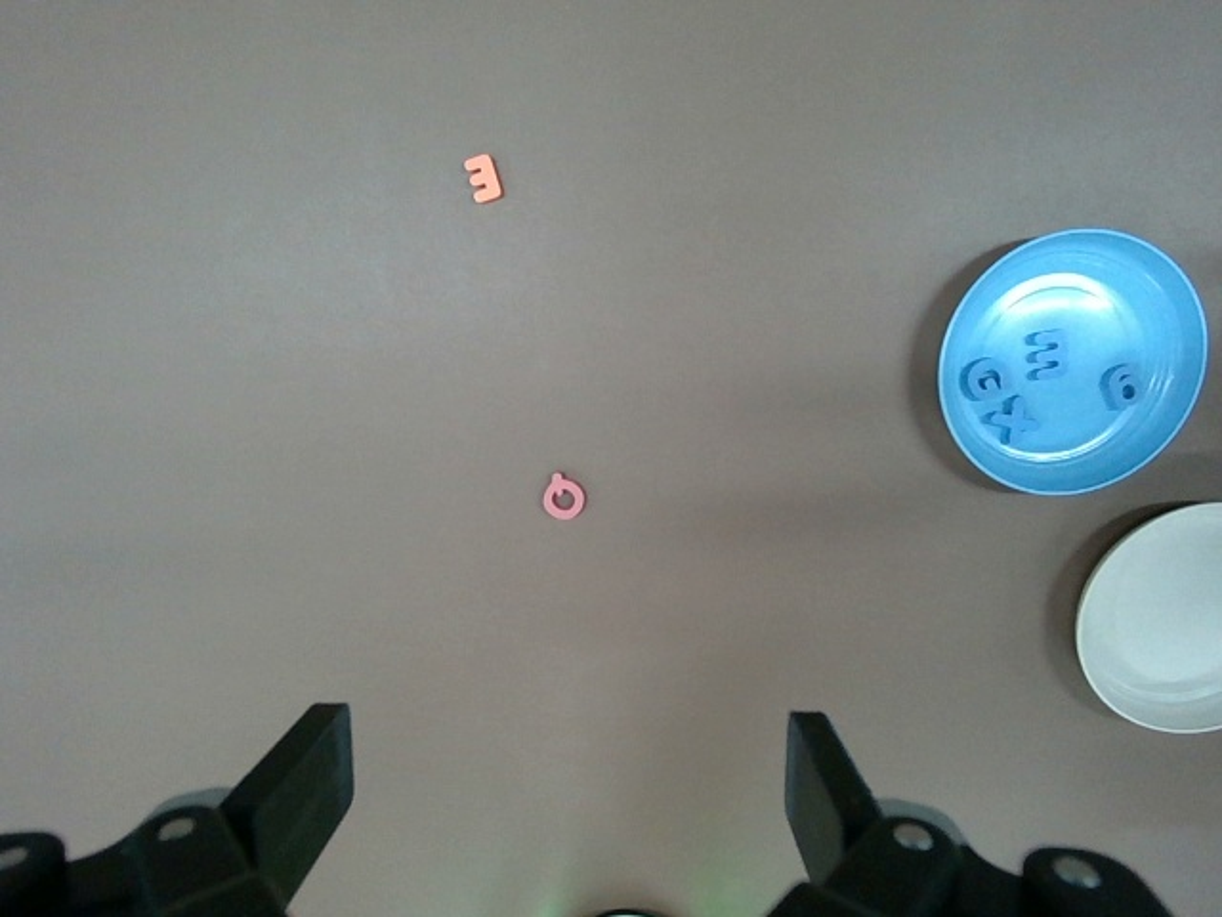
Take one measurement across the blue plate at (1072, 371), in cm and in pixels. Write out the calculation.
Physical size ~ 19.8 cm
Opposite edges: (1073, 230), (1073, 491)
Size in the image = 491 - 230 = 261 px
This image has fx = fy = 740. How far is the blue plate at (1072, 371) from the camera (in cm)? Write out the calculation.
Distance from the camera = focal length * physical size / size in the image = 740 * 19.8 / 261 = 56.1 cm
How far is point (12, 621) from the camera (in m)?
0.641
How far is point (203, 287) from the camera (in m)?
0.577
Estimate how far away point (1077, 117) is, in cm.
53.9
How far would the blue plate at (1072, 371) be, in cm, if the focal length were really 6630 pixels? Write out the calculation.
Distance from the camera = focal length * physical size / size in the image = 6630 * 19.8 / 261 = 503.0 cm
